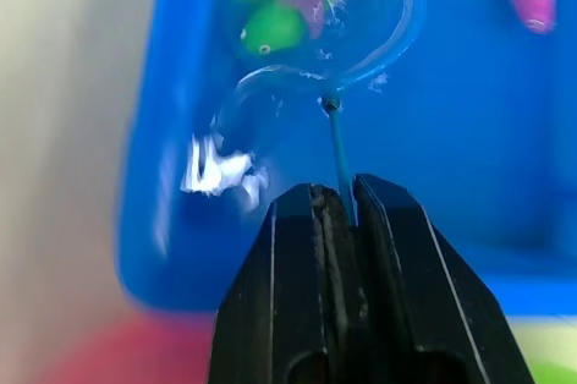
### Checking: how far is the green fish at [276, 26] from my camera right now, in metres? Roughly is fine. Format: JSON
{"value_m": 0.15}

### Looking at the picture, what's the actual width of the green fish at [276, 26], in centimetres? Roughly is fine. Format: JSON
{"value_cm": 2}

